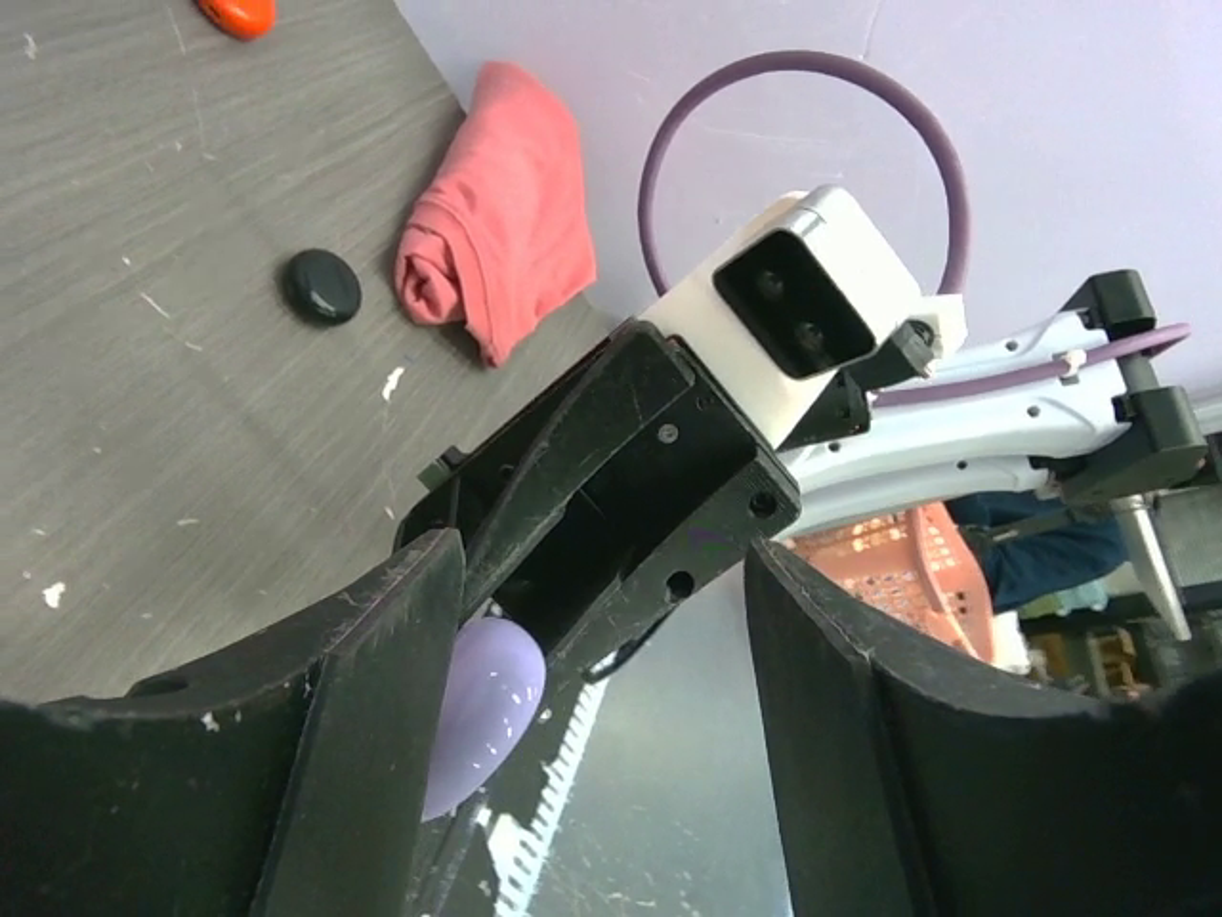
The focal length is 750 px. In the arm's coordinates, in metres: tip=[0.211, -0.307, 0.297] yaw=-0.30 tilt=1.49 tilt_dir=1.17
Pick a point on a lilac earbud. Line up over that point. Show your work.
Lilac earbud: pixel (499, 673)
Going straight down, the gripper lands at: (63, 733)
Gap right in the picture: about 0.007 m
Gap up in the picture: about -0.018 m (as if seen from straight overhead; perspective puts the point's pixel above the landing spot)
Picture right, in the arm's axes = (cos(yaw), sin(yaw)) = (cos(-0.30), sin(-0.30)) = (0.955, -0.296)
Picture up, in the arm's axes = (-sin(yaw), cos(yaw)) = (0.296, 0.955)
Move = gap right * picture right + gap up * picture up = 0.007 * (0.955, -0.296) + (-0.018) * (0.296, 0.955) = (0.001, -0.019) m
Goal = tip + move = (0.211, -0.307) + (0.001, -0.019) = (0.212, -0.326) m
Distance to move = sqrt(0.001^2 + (-0.019)^2) = 0.019 m
Lined up before the move (within 0.02 m)? 0.019 < 0.02, so yes
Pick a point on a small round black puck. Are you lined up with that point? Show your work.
Small round black puck: pixel (319, 285)
Going straight down, the gripper lands at: (63, 733)
Gap right in the picture: about 0.036 m
Gap up in the picture: about 0.262 m
Picture right, in the arm's axes = (cos(yaw), sin(yaw)) = (cos(-0.30), sin(-0.30)) = (0.955, -0.296)
Picture up, in the arm's axes = (-sin(yaw), cos(yaw)) = (0.296, 0.955)
Move = gap right * picture right + gap up * picture up = 0.036 * (0.955, -0.296) + 0.262 * (0.296, 0.955) = (0.112, 0.240) m
Goal = tip + move = (0.211, -0.307) + (0.112, 0.240) = (0.323, -0.067) m
Distance to move = sqrt(0.112^2 + 0.240^2) = 0.265 m
Lined up (within 0.02 m)? 0.265 >= 0.02, so no
